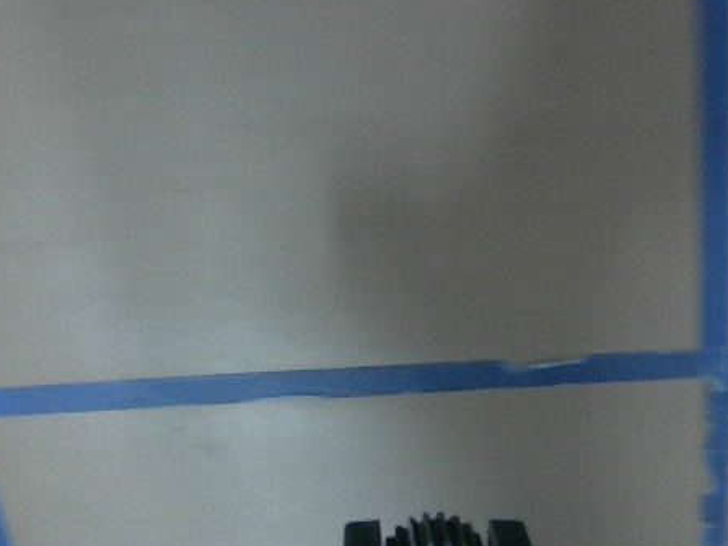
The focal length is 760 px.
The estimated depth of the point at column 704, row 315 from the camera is 22.3 centimetres.
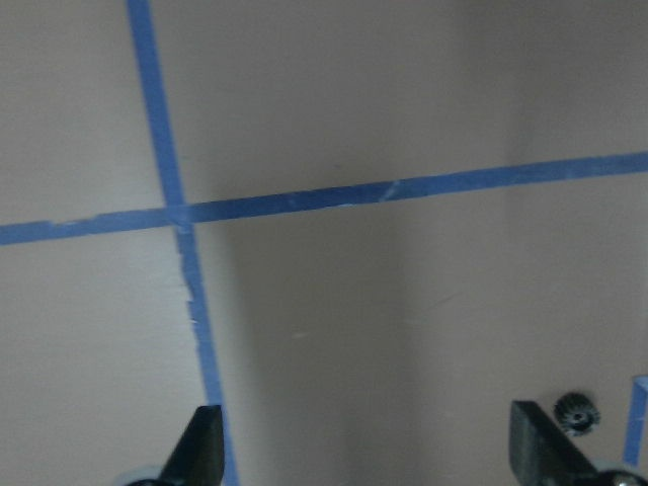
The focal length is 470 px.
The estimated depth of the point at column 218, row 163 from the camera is 23.5 centimetres.
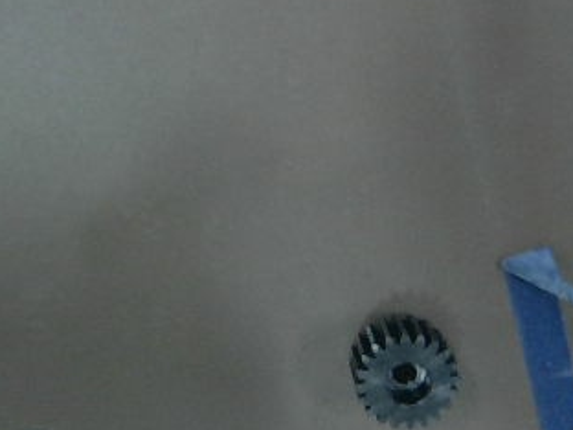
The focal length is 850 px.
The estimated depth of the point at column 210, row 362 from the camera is 19.0 centimetres.
